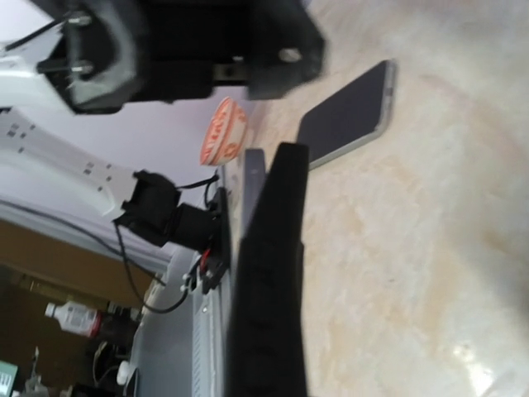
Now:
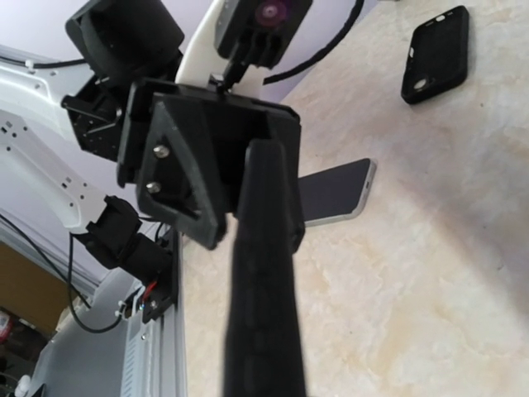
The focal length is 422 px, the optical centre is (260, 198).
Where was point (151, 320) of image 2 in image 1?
[210, 290]
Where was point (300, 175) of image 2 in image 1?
[323, 98]
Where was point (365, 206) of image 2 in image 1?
[391, 118]
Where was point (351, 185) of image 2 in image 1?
[372, 97]
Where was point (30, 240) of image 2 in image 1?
[89, 234]
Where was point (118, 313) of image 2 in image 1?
[184, 287]
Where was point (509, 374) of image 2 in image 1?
out of view
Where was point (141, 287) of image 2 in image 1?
[201, 257]
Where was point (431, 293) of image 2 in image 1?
[479, 216]
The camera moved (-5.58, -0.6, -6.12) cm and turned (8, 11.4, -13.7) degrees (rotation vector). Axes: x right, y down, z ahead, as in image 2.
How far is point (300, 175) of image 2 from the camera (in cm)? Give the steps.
Match in image 1: (323, 98)
Lens distortion: small
Without the rotation = (323, 98) rotated by (-8, -11.4, 13.7) degrees = (253, 166)
Parallax in x = 253 − 300 = -47 px
Pixels from centre = 253 − 260 = -7 px
Depth = (focal length × move right − pixels from centre × move ahead) ÷ parallax = (422 × (-5.58) − (-7) × (-6.12)) ÷ (-47) = (-2354.76 − 42.84) ÷ (-47) = -2397.6 ÷ (-47) = 51.0 cm
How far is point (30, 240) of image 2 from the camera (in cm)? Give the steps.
Match in image 1: (89, 234)
Lens distortion: too large to triangulate
Estimated depth ≈ 77.8 cm
